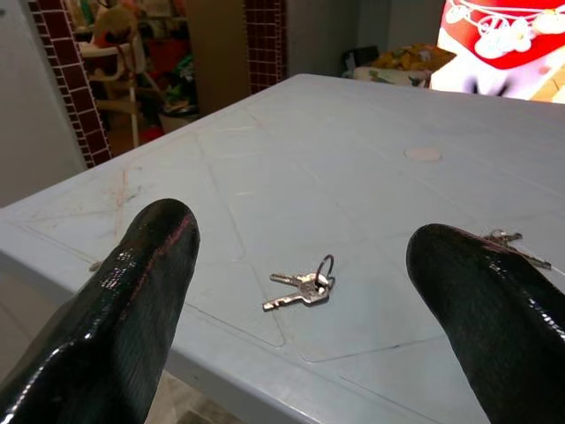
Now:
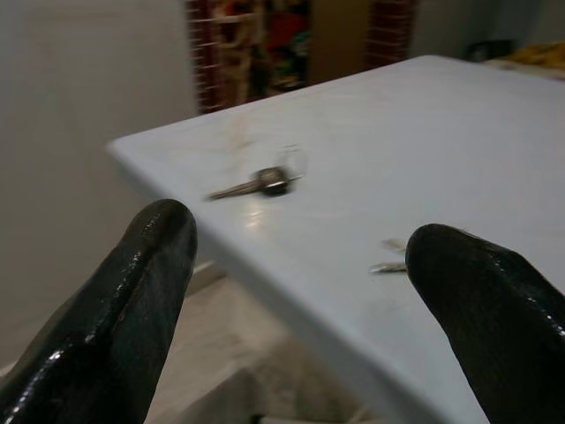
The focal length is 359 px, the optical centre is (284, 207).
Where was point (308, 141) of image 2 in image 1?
[193, 185]
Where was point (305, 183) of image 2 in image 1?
hidden
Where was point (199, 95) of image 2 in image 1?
[80, 143]
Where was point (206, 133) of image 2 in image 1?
[85, 194]
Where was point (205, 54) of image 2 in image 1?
[74, 101]
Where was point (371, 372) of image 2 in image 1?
[266, 409]
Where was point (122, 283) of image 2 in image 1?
on the gripper
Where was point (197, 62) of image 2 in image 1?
[68, 109]
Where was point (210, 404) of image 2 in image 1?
out of view
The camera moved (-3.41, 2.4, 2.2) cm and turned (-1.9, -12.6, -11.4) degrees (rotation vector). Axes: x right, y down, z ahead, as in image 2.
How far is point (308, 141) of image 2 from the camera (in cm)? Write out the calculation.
Match in image 1: (193, 185)
Lens distortion: small
Corrected for the turn = (193, 185) rotated by (1.9, 12.6, 11.4) degrees = (280, 164)
Disparity in x = 280 - 308 = -28 px
Pixels from centre = 280 - 284 = -4 px
Depth = (focal length × move right - pixels from centre × move ahead) / disparity = (359 × (-3.41) - (-4) × 2.2) / (-28) = (-1224.19 - (-8.8)) / (-28) = -1215.39 / (-28) = 43.4 cm
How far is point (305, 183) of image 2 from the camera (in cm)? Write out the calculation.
Match in image 1: hidden, so can't triangulate
Estimated depth ≈ 34.4 cm
